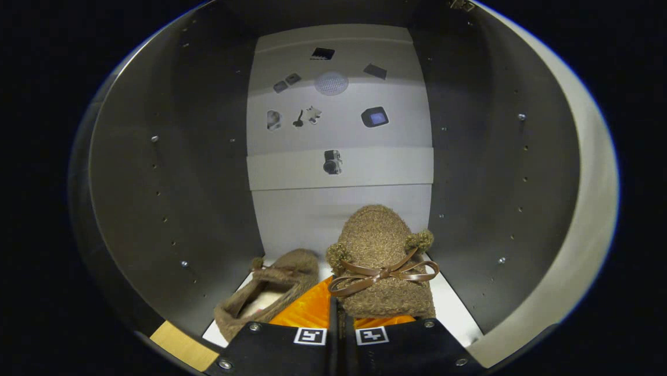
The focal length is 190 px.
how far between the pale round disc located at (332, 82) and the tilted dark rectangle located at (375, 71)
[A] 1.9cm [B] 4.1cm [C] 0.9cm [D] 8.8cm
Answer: D
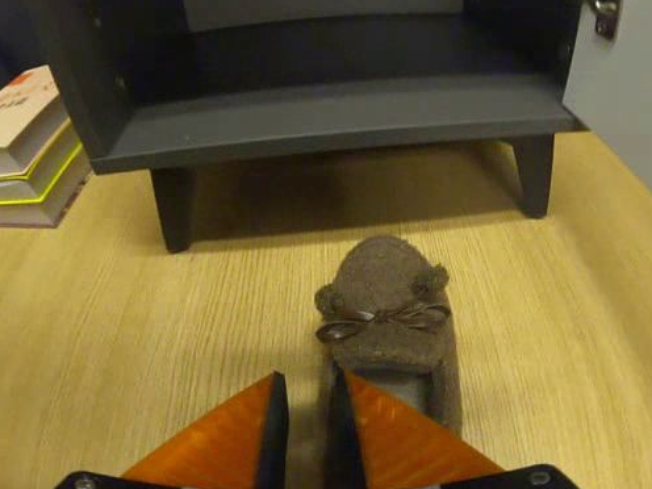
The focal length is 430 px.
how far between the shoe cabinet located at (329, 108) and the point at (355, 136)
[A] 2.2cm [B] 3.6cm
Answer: B
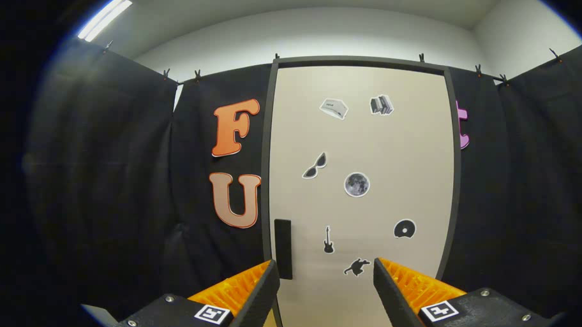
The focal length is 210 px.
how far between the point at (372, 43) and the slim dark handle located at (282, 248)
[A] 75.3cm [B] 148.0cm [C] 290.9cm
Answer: B
